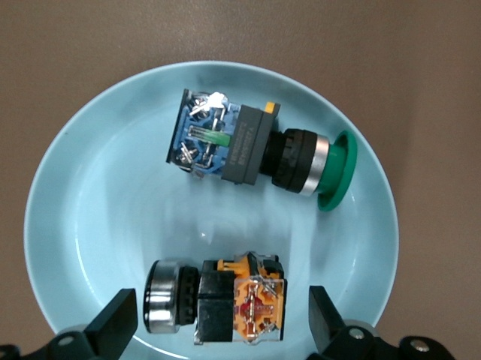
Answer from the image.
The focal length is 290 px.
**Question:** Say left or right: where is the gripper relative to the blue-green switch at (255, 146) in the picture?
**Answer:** Left

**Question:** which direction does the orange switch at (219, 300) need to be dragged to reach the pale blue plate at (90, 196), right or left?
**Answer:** Left

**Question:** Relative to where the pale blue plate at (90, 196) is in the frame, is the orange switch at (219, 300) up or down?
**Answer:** Down

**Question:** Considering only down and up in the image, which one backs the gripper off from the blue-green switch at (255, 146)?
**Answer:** Down

